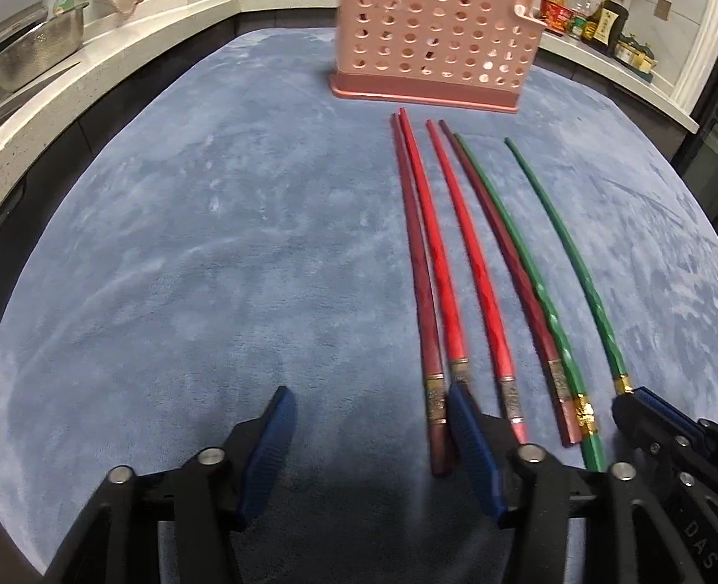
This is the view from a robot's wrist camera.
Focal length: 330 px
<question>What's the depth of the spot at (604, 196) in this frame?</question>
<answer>Around 21.6 cm.</answer>
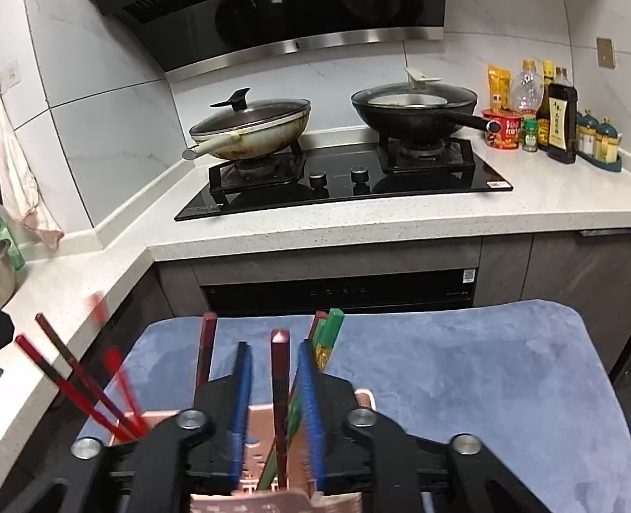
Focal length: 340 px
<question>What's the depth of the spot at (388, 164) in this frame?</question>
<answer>Around 80.5 cm.</answer>
